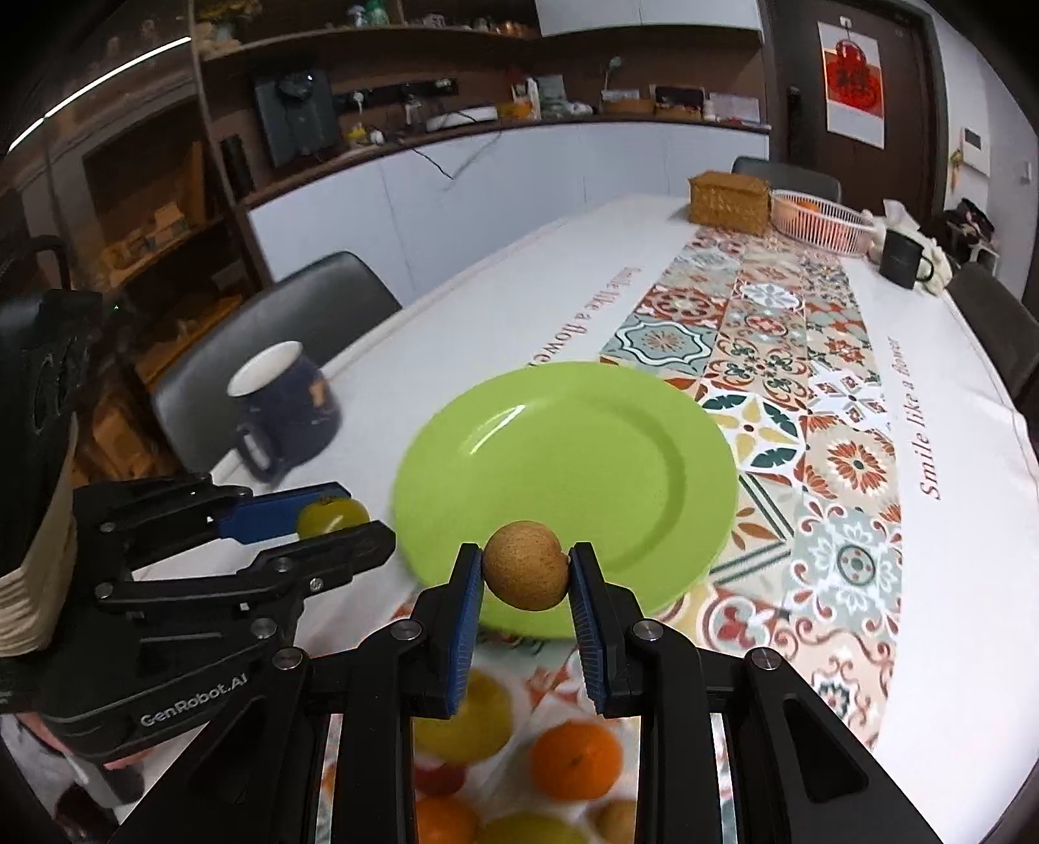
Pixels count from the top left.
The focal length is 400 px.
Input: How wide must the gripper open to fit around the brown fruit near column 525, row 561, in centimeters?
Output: 2.3 cm
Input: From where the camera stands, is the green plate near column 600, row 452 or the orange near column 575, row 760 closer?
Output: The orange
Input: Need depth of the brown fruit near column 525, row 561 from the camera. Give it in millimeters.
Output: 103 mm
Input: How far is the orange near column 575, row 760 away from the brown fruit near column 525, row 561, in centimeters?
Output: 9.8 cm
